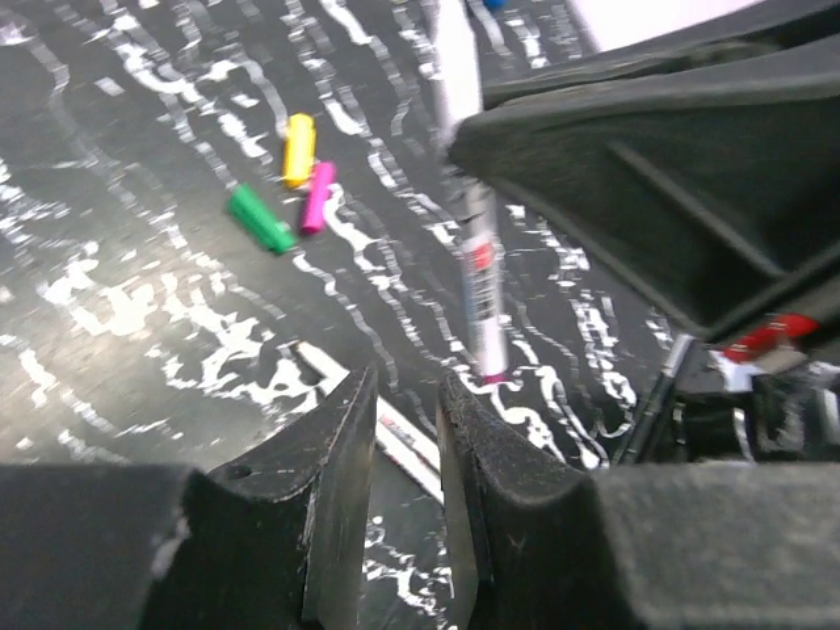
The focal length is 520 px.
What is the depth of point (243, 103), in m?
0.294
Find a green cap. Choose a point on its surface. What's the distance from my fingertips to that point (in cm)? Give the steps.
Where the fingertips would meet: at (404, 384), depth ≈ 14.9 cm
Green cap: at (246, 206), depth ≈ 27.3 cm
Ahead = object depth - fingertip depth = 27.3 - 14.9 = 12.4 cm
Right of the fingertips ≈ -8.6 cm
Down from the fingertips ≈ -7.8 cm
Distance = √(ahead² + right² + down²) = √(12.4² + (-8.6)² + (-7.8)²) = 17.0 cm
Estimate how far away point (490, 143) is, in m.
0.119
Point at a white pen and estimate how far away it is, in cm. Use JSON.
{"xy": [400, 440], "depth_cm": 30.2}
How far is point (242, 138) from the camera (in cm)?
28.9
